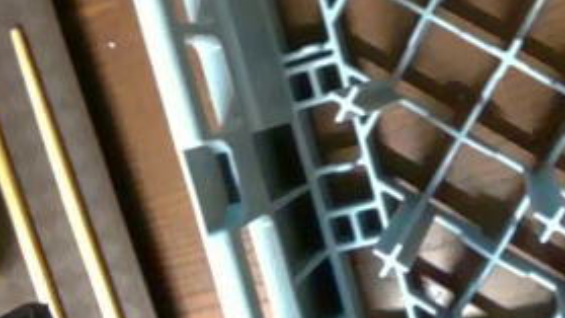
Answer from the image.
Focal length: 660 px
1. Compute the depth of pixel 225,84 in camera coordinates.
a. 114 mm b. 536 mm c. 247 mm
c.
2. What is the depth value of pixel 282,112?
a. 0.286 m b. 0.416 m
a.
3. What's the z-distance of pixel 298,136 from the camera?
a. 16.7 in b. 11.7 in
b.
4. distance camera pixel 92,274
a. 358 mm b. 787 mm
a.
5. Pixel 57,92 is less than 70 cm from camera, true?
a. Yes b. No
a.
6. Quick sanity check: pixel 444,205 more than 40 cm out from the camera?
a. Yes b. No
b.
